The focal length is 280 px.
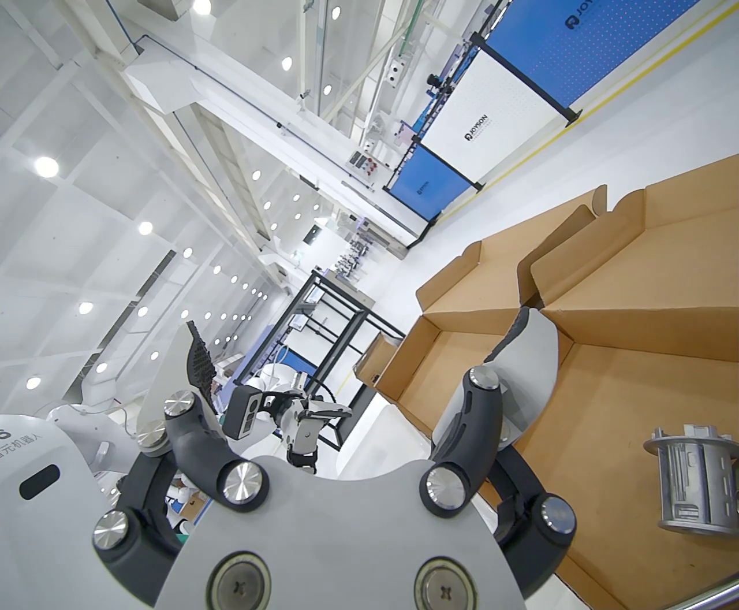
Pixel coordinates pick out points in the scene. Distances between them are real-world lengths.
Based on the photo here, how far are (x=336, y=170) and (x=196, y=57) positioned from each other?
1.71 m

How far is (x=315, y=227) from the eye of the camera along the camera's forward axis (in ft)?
16.52

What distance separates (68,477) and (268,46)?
4.58 meters

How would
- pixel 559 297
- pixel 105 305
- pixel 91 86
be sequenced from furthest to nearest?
pixel 105 305
pixel 91 86
pixel 559 297

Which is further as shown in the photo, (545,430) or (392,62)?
(392,62)

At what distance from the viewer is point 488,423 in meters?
0.07

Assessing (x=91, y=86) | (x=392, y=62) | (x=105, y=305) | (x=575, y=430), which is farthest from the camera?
(x=392, y=62)

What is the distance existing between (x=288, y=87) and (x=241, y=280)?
10.948 ft

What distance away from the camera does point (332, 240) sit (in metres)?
4.94

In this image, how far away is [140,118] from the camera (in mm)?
2607

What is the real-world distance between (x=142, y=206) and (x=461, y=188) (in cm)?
424.5

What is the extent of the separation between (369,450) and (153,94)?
3051 millimetres

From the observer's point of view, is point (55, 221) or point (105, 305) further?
point (105, 305)

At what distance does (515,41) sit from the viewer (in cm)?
224.8

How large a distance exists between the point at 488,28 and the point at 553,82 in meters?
0.77

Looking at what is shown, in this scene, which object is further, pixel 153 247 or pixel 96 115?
pixel 153 247

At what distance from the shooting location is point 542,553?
6.1 cm

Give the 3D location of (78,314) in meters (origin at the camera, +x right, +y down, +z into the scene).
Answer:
(-3.264, 0.209, 3.182)

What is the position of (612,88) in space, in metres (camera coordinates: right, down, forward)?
(2.169, -1.741, 2.024)

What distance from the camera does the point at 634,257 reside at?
292 mm

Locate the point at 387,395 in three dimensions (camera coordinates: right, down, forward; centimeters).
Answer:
(7.2, 22.0, 61.6)

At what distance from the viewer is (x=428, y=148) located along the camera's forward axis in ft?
12.63

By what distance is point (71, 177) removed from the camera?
2372 mm
